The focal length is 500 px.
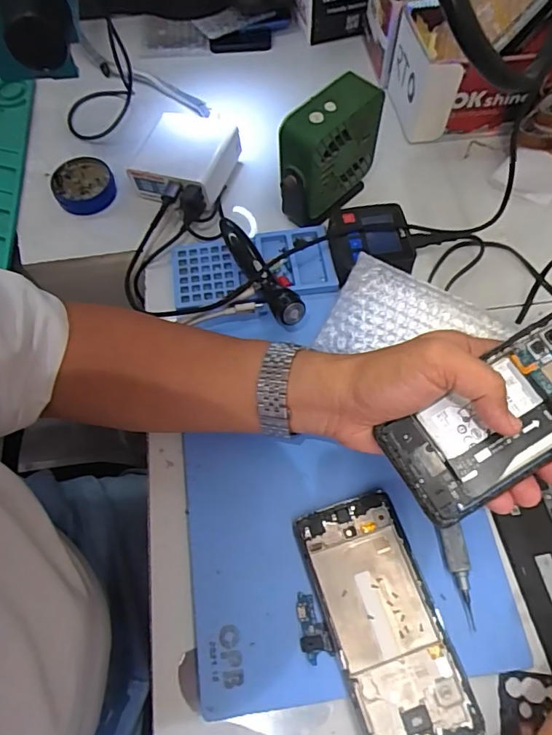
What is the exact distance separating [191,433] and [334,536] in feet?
0.44

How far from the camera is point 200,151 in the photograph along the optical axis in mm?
515

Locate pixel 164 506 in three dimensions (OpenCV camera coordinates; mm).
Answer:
(-86, 107, 386)

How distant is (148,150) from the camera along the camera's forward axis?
54.5 cm

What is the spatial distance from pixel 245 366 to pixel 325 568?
155 mm

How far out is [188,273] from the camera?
46.8cm

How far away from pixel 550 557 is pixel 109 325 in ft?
1.21

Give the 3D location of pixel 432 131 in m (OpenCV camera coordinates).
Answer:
(0.169, -0.254, 0.536)

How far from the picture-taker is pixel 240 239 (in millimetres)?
453

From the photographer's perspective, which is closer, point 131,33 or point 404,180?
point 404,180

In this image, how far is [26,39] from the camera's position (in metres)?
0.38

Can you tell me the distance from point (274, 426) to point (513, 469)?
0.15 m

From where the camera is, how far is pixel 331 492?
377 millimetres

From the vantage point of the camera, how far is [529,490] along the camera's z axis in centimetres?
29.5

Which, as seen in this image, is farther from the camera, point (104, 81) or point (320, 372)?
point (104, 81)

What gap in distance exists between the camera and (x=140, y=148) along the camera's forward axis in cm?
56.2

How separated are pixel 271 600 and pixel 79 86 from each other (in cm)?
62.6

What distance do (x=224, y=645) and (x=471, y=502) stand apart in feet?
0.62

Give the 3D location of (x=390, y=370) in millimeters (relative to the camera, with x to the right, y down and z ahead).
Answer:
(65, 2, 285)

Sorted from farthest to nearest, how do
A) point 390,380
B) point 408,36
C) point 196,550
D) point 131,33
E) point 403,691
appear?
point 131,33 > point 408,36 > point 196,550 > point 403,691 > point 390,380

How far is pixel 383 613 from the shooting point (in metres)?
0.34

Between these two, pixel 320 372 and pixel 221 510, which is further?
pixel 221 510

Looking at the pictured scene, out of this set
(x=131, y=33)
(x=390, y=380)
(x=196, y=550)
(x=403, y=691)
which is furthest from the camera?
(x=131, y=33)
